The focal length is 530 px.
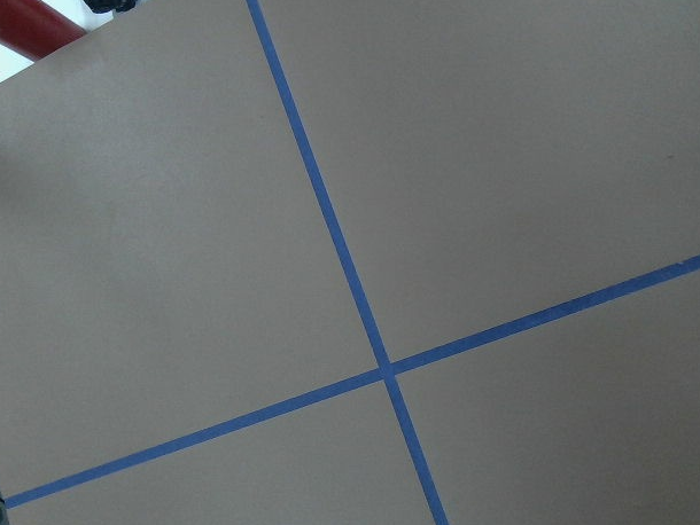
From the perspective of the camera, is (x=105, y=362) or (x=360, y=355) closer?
(x=360, y=355)

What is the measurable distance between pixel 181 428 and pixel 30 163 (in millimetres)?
299

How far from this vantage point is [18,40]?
54.7 centimetres

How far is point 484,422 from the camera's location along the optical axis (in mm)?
416

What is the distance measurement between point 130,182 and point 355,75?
0.754ft

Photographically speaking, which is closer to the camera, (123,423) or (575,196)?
(575,196)

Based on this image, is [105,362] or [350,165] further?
[105,362]

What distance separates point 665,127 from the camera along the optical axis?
399mm

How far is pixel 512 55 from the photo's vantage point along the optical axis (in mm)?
427

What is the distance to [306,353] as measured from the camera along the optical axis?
0.451 metres

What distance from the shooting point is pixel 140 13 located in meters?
0.505

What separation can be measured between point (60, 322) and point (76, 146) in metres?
0.170

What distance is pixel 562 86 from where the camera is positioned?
0.417 meters

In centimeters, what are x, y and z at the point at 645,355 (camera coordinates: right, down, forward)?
(21.8, 6.9, 39.3)

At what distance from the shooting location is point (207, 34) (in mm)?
489

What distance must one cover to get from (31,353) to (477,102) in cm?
47.0

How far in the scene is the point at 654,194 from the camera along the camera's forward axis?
1.306ft

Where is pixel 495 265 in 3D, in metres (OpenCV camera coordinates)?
(0.114, 0.002, 0.421)

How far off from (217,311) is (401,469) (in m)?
0.205

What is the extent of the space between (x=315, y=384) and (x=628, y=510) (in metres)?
0.254

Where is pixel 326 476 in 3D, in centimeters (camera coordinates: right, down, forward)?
(-1.9, 17.7, 44.1)
